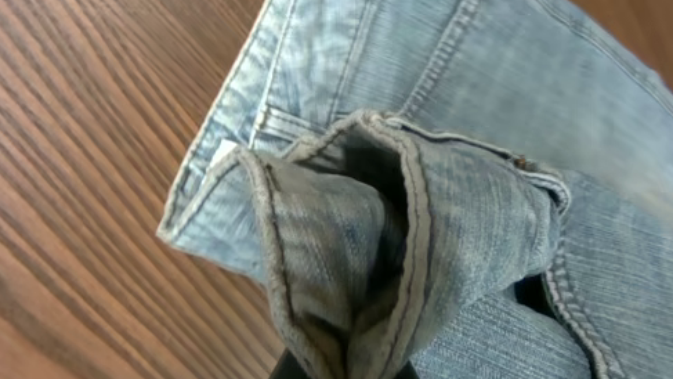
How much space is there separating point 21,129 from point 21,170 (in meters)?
0.02

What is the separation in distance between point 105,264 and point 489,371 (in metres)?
0.19

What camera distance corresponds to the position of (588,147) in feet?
0.96

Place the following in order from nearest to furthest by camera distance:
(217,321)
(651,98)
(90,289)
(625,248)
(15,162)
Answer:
1. (15,162)
2. (90,289)
3. (217,321)
4. (625,248)
5. (651,98)

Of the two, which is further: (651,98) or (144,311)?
(651,98)

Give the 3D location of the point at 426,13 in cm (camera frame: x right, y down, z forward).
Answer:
(4.7, -9.2, 23.1)

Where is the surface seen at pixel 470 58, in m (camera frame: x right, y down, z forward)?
(0.075, -0.073, 0.247)

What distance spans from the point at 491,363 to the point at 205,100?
0.19m

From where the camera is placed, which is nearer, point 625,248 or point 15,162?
point 15,162

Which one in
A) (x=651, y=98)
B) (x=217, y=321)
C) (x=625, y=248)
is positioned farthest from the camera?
(x=651, y=98)

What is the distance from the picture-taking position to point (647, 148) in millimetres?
316

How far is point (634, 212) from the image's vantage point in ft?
1.00

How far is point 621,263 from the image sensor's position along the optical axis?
0.28m

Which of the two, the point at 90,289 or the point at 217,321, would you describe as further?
the point at 217,321

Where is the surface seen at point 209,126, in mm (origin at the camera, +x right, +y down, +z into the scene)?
(-61, -30, 215)

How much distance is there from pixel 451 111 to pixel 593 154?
0.390 feet

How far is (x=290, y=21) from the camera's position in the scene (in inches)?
8.35

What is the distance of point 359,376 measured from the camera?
0.07 meters

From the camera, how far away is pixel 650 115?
1.016 ft

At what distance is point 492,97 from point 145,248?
0.20 meters

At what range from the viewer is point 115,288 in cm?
22.0

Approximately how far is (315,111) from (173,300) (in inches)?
4.71

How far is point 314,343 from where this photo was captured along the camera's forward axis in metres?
0.08
